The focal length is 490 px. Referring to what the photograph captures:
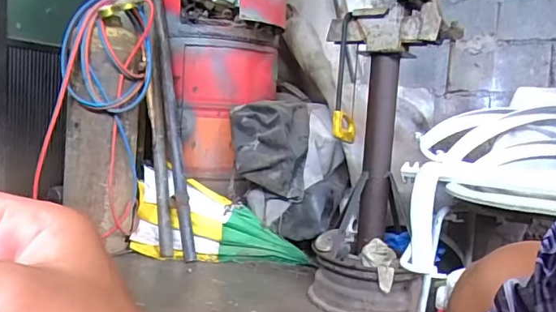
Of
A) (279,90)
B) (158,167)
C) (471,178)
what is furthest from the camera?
(279,90)

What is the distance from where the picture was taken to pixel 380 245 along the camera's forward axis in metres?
1.49

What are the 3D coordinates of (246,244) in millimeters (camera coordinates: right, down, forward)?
(-122, 344, 1916)

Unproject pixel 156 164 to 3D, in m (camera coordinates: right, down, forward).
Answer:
(-0.501, 0.037, 2.046)

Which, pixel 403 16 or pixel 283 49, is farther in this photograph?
pixel 283 49

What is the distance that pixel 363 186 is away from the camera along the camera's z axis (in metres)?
1.57

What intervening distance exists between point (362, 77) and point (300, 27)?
0.49m

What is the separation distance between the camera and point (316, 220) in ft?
6.03

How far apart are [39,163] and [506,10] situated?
6.831 feet

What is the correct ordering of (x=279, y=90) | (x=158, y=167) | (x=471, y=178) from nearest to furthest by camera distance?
(x=471, y=178) → (x=158, y=167) → (x=279, y=90)

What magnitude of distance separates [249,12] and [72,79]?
2.280 feet

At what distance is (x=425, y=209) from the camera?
1.36 meters

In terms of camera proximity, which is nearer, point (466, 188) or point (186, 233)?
point (466, 188)

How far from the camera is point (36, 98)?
2.23 m

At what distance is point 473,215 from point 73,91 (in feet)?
4.83

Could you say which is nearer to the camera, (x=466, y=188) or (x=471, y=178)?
(x=466, y=188)

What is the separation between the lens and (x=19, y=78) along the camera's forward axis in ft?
7.02

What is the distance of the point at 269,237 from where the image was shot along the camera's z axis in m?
1.93

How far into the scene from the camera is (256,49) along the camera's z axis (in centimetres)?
212.0

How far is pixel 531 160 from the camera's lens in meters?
1.45

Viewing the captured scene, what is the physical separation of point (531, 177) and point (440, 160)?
0.868 ft

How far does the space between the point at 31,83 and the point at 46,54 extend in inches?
5.59

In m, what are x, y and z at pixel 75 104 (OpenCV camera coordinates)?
(-0.741, -0.190, 1.825)
